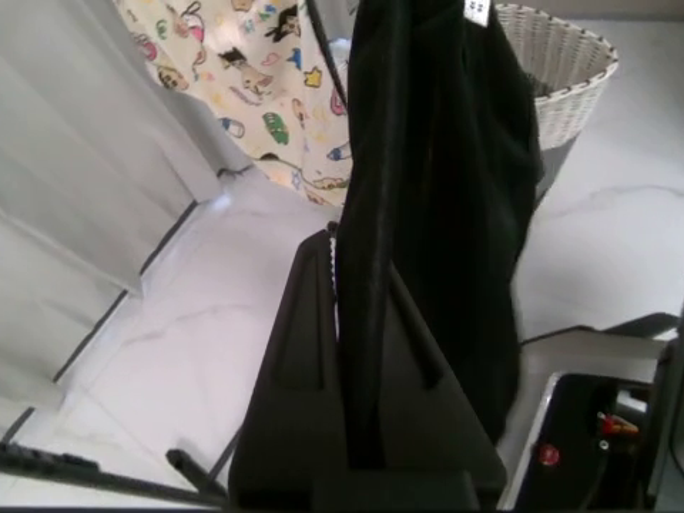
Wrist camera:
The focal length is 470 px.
**Question:** how far away is point (57, 439) from the camera in this shot
Report lengths in m. Roughly is fine.
**Answer:** 1.2

**Question:** Would point (71, 50) be more than 0.5 metres from the camera in this shot? Reply YES or NO.
**Answer:** YES.

**Question:** How long would a straight line from point (271, 195) to point (156, 109) be in m? Roughly is fine.
**Answer:** 0.4

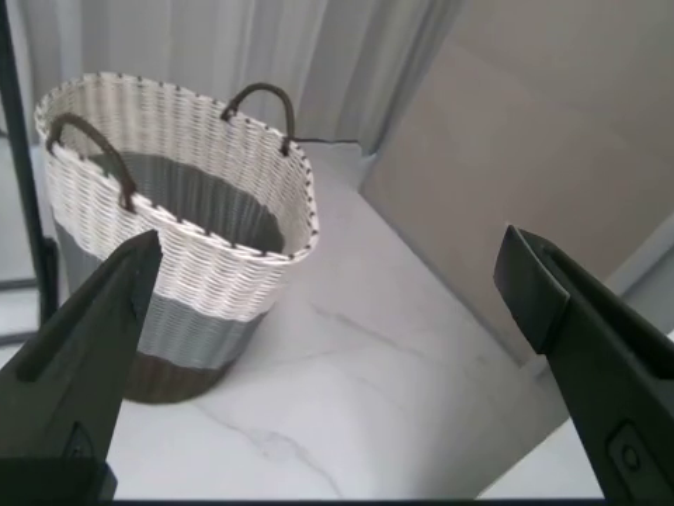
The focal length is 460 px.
**Question:** how far away is point (4, 253) from the camera in this shot
Report lengths in m. Roughly is fine.
**Answer:** 0.9

**Question:** Would point (486, 34) be more than 3 metres from the camera in this shot? Reply YES or NO.
**Answer:** NO.

**Question:** How long would a straight line from point (364, 259) to point (266, 44) be in m? Roughly is fine.
**Answer:** 0.7

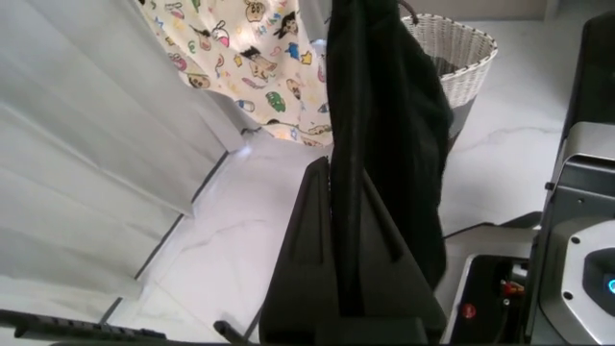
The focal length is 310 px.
**Question:** how far away is point (535, 320) from the camera in this shot
Report lengths in m. Roughly is fine.
**Answer:** 0.3

**Question:** Would point (466, 175) be more than 0.7 metres from the camera in this shot? Reply YES or NO.
**Answer:** YES.

**Question:** How long would a straight line from point (47, 245) to point (535, 320) be in m? Roughly is fine.
**Answer:** 1.4

